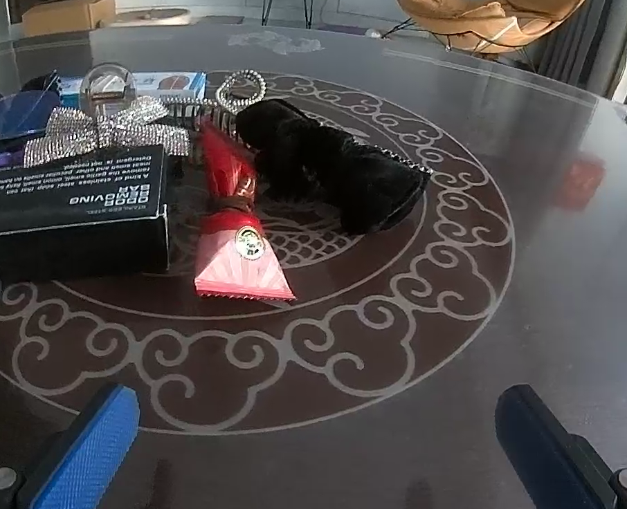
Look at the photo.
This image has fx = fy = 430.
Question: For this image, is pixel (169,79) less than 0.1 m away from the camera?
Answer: No

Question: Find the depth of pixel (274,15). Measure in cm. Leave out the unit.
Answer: 244.9

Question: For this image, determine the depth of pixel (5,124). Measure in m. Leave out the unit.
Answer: 0.162

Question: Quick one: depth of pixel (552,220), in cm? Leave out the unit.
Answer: 25.5

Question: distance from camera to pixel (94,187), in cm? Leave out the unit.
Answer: 16.2

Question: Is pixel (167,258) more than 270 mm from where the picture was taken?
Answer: No

